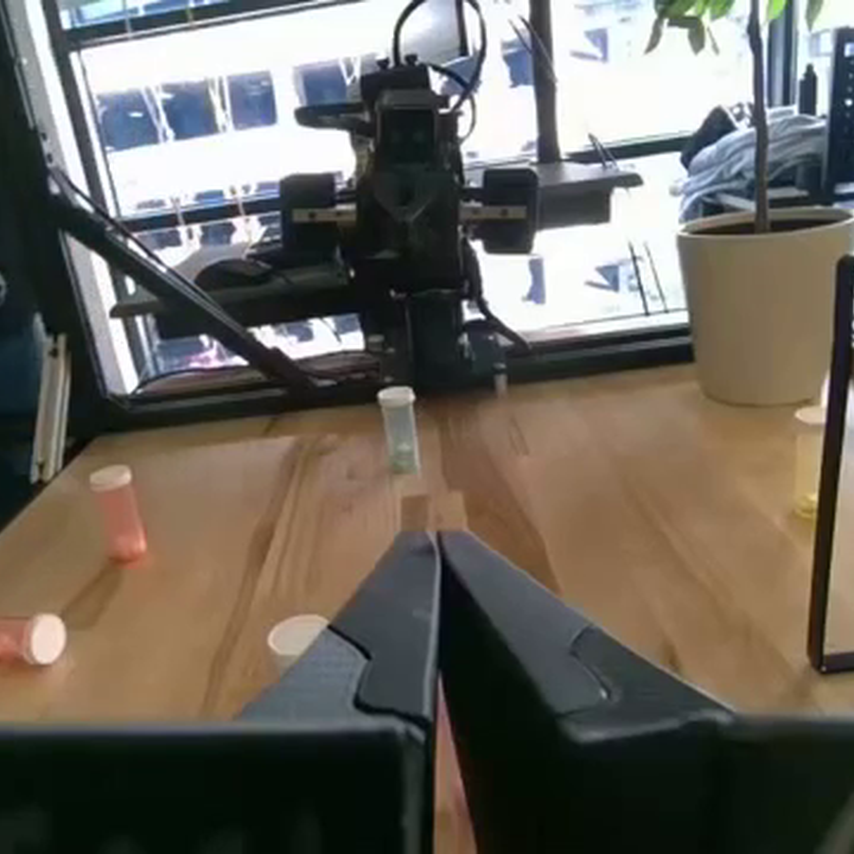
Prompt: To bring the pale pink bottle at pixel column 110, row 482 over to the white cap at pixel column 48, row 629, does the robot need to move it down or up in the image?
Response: down

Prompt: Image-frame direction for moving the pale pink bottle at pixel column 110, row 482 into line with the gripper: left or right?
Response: right

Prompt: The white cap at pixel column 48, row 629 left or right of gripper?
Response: left

